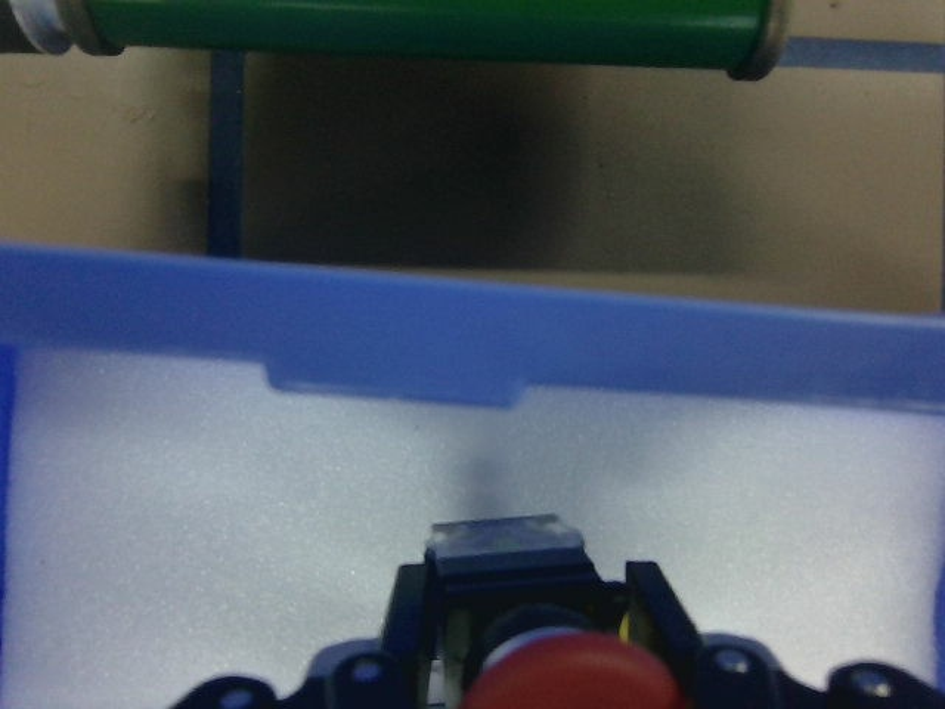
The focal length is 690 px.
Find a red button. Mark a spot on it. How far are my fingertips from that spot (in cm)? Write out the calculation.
Where the fingertips would meet: at (526, 601), depth ≈ 16.0 cm
Red button: at (567, 668), depth ≈ 11.8 cm
Forward = object depth - fingertip depth = 11.8 - 16.0 = -4.2 cm
Right of the fingertips ≈ 0.4 cm
Down from the fingertips ≈ -0.4 cm
Total distance = √(forward² + right² + down²) = √((-4.2)² + 0.4² + (-0.4)²) = 4.2 cm
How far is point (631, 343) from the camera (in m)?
0.082
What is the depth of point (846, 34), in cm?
22.5
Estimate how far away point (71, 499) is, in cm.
19.5
